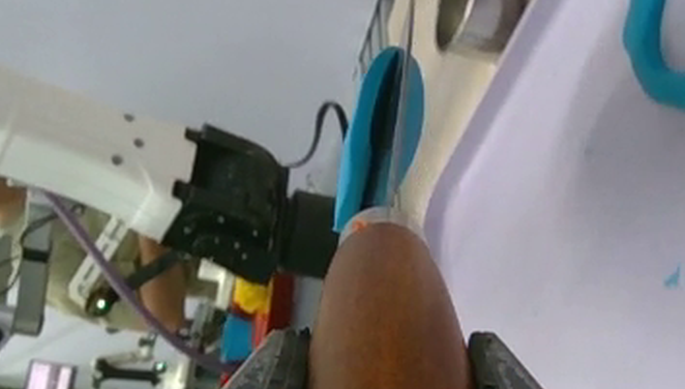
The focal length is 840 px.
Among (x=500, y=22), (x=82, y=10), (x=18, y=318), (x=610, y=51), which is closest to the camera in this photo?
(x=610, y=51)

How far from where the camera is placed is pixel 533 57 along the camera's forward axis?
0.39m

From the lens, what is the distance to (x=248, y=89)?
0.91 meters

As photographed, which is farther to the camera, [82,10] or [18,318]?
[18,318]

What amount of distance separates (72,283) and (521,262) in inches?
35.48

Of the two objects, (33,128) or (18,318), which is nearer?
(33,128)

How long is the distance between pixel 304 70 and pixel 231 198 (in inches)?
13.72

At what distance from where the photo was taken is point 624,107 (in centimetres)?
28.1

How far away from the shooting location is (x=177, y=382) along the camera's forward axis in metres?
3.16

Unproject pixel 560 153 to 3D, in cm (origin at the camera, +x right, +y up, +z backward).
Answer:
(8.7, 1.6, -32.7)

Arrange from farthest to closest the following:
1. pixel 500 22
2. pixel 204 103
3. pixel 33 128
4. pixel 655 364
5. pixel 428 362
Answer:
pixel 204 103 → pixel 33 128 → pixel 500 22 → pixel 655 364 → pixel 428 362

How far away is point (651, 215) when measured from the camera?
24.8 cm

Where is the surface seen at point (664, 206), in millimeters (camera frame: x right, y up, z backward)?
(96, -3, -241)

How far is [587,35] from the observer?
32.9 centimetres

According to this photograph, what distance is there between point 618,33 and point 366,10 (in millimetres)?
562

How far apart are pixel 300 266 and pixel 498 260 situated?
0.24m

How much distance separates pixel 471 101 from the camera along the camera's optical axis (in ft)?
1.55

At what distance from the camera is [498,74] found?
1.321 ft

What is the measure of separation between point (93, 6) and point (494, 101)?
0.55m

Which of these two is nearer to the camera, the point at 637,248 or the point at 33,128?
the point at 637,248

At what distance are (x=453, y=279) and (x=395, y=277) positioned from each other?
0.977 ft

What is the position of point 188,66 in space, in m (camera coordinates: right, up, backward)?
(-0.156, 0.131, -0.887)

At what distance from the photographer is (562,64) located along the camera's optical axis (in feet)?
1.15
